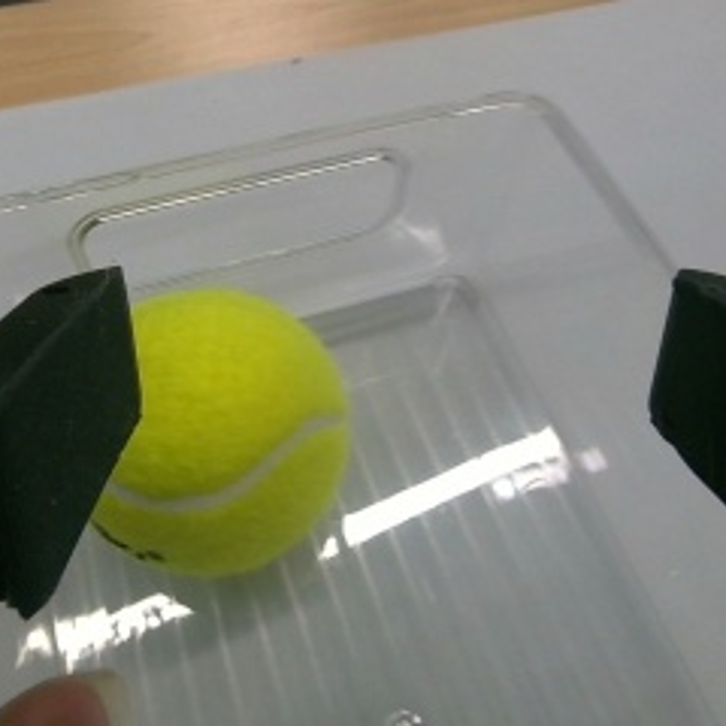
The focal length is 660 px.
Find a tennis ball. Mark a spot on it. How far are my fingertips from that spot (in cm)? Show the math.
Where the fingertips would meet: pixel (383, 334), depth ≈ 10.8 cm
Tennis ball: pixel (228, 476), depth ≈ 12.6 cm
Forward = object depth − fingertip depth = 12.6 − 10.8 = 1.8 cm
Right of the fingertips ≈ -2.9 cm
Down from the fingertips ≈ 2.6 cm
Total distance = √(forward² + right² + down²) = √(1.8² + (-2.9)² + 2.6²) = 4.3 cm
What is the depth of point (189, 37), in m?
0.32
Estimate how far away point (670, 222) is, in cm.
24.8
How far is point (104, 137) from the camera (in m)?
0.25
